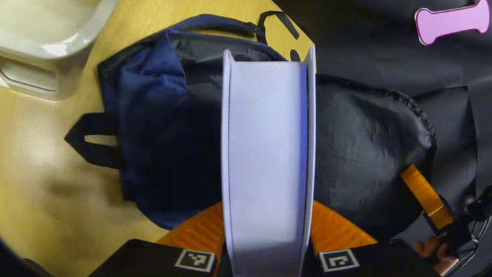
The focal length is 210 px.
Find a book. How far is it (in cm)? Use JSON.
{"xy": [267, 168], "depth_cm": 9.4}
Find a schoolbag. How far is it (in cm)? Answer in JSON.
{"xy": [162, 135], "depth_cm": 20.4}
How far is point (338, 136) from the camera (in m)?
0.224
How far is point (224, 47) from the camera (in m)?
0.238
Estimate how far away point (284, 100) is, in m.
0.098
